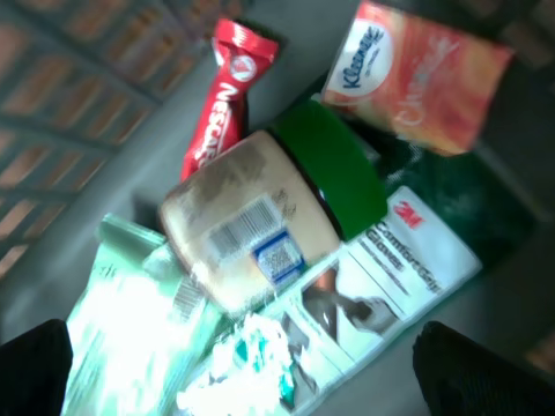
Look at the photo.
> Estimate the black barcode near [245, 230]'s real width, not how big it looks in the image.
It's about 13mm across.
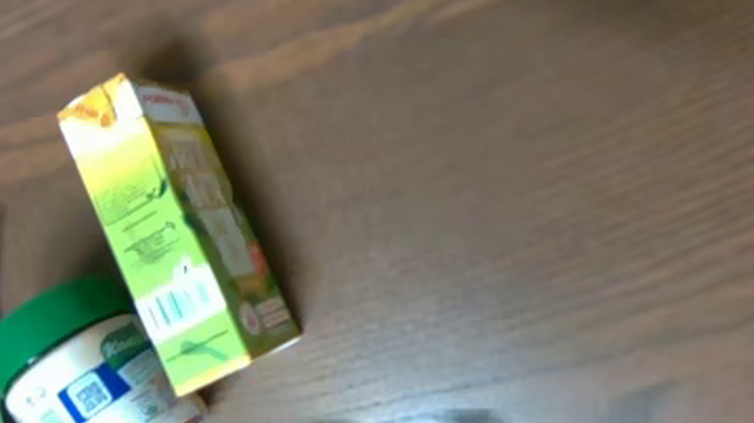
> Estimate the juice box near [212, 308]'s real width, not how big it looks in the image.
It's about 55mm across.
